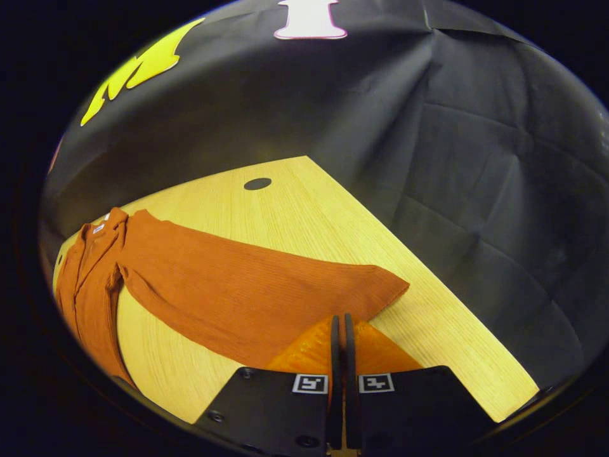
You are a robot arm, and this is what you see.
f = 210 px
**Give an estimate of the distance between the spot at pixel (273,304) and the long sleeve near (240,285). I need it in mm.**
Around 43mm, point to point.

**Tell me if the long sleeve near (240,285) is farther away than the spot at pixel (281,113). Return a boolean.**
false

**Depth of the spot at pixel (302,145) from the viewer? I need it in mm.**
497mm.

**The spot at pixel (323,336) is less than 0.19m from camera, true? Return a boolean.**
true

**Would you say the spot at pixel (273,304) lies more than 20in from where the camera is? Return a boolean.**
false

